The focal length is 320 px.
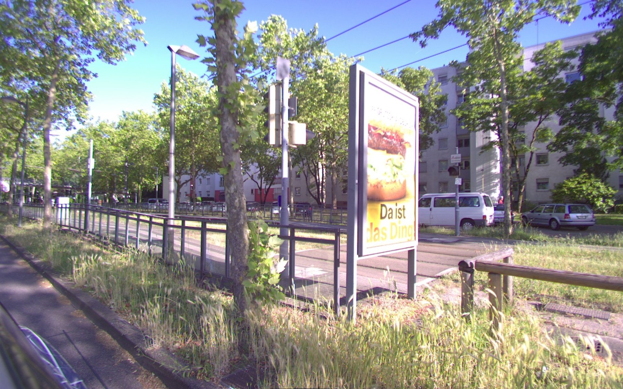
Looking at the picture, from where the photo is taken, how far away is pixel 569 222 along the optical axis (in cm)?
1698

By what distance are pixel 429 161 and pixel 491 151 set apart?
8.81m

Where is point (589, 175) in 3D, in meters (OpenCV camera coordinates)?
(28.06, -1.70, 32.16)

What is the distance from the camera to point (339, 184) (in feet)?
150

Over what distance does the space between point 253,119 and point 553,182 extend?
1649 inches

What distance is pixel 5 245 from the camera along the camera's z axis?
35.9ft

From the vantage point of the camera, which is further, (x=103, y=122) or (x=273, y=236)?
(x=103, y=122)

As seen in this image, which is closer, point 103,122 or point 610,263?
point 610,263

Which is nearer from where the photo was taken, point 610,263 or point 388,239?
point 610,263

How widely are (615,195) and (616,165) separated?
4.58 m

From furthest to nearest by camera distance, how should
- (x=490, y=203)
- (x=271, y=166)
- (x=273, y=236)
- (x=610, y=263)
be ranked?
1. (x=271, y=166)
2. (x=490, y=203)
3. (x=273, y=236)
4. (x=610, y=263)

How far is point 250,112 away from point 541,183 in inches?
1662

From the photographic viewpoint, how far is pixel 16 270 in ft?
23.3

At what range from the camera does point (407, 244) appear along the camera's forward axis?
436 inches

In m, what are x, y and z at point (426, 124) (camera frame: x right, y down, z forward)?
(12.16, -6.78, 32.74)

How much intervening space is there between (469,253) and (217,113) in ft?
26.1

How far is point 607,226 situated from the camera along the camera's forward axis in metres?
18.9

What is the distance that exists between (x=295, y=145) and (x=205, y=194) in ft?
229

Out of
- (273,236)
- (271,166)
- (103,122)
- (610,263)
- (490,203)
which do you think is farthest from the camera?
(103,122)

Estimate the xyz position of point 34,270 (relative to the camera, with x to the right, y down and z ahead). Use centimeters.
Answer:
(-568, 157, 674)

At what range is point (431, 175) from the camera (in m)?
42.8

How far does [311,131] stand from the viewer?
5.99m

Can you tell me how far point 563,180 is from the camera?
3462cm
